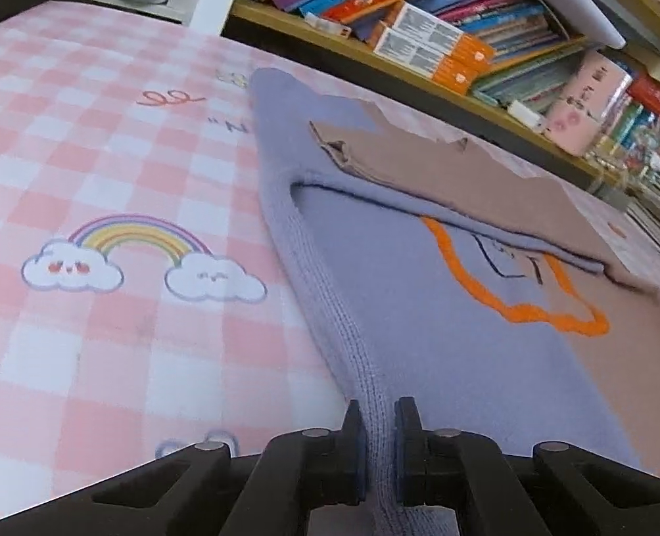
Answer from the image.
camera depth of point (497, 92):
68.8 cm.
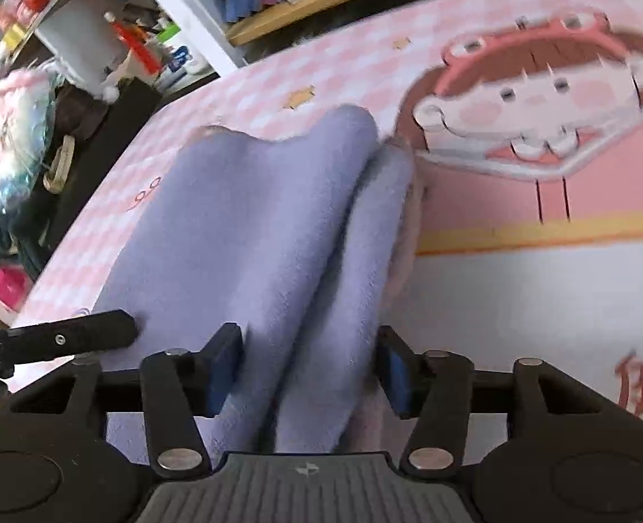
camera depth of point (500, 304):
17.0 cm.
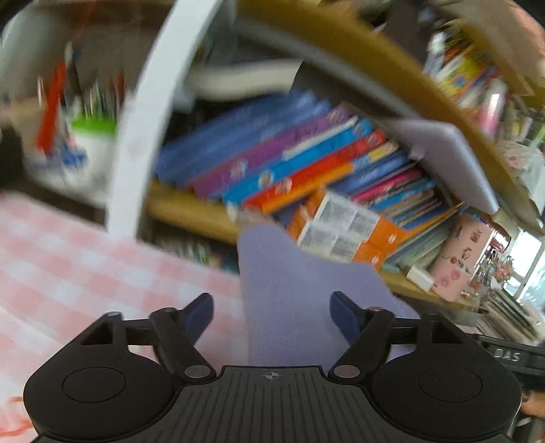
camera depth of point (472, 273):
37.6 cm.
